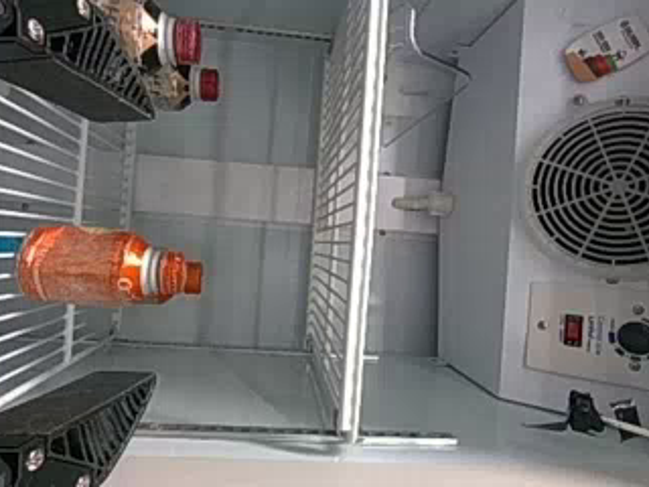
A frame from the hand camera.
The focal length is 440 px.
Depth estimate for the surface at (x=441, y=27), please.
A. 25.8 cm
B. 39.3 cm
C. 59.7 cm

C. 59.7 cm

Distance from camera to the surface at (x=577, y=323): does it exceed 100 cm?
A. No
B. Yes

A. No

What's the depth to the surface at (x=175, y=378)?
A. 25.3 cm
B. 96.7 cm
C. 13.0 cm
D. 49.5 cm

D. 49.5 cm

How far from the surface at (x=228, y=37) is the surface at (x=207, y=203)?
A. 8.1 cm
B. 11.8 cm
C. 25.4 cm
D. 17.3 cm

C. 25.4 cm

